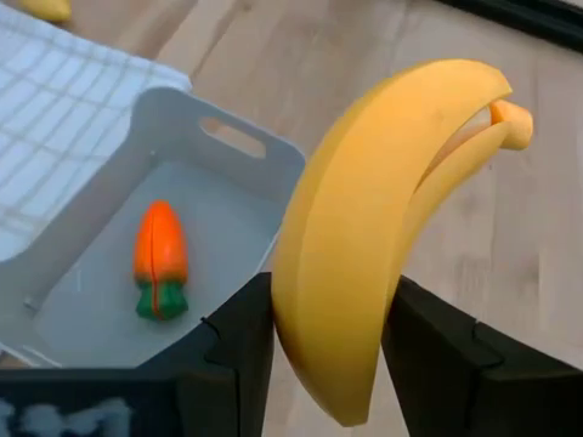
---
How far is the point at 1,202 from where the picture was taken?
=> 0.285 m.
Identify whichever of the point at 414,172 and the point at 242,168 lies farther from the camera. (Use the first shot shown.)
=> The point at 242,168.
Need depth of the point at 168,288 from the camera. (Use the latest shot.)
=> 0.263 m.
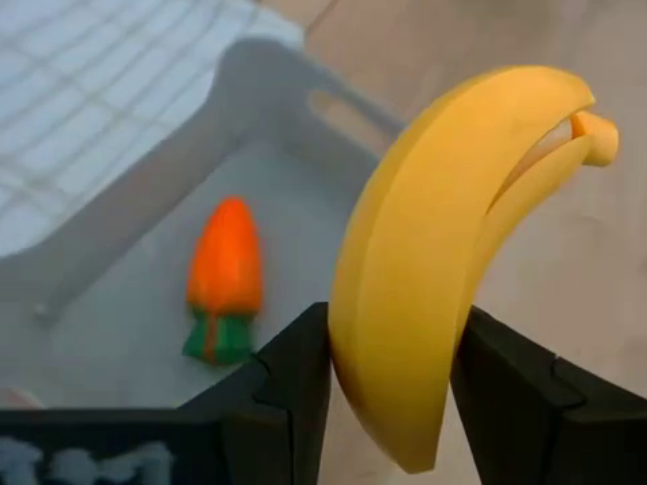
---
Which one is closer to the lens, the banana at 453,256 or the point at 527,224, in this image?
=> The banana at 453,256.
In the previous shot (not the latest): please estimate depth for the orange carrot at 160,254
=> 0.268 m.
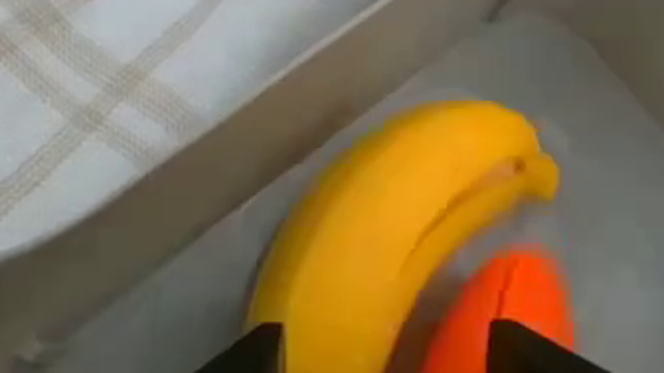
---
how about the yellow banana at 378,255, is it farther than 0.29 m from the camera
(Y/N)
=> N.
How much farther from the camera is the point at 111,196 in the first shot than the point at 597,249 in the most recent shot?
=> 0.119 m.
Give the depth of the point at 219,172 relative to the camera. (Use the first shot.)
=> 0.341 m.
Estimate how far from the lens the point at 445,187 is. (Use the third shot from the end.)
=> 0.096 m.
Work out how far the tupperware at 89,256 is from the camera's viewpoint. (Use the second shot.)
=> 0.222 m.
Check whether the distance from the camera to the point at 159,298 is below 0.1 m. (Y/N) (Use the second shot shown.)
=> N.
